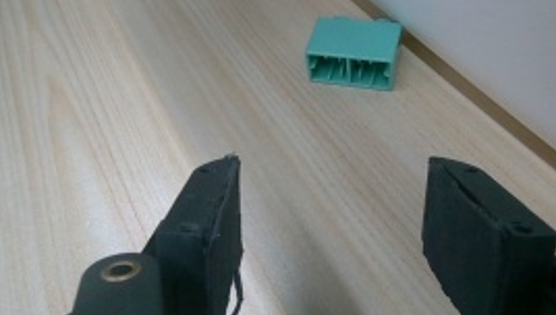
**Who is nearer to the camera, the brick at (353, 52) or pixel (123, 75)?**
The brick at (353, 52)

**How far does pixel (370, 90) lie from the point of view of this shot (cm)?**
16.6 cm

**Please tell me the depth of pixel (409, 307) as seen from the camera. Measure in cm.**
12.1 cm

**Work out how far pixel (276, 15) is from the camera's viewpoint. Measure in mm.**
198 mm

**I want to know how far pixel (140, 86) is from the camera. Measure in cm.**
18.8 cm

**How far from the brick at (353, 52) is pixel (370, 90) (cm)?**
1.7 cm

